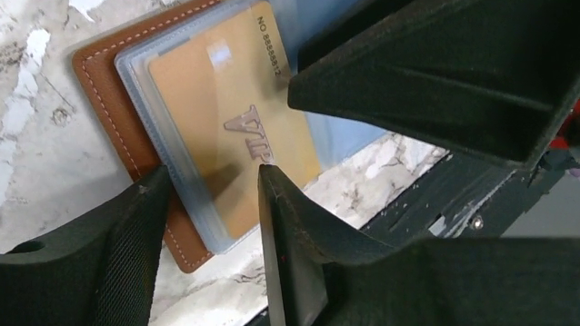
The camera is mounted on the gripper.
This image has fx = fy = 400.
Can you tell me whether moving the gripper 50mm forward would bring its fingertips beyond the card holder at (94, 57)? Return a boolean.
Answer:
True
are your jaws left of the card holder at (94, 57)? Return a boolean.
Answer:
False
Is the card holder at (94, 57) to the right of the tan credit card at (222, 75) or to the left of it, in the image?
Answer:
left
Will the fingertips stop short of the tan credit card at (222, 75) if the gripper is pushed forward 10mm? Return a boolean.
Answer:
True
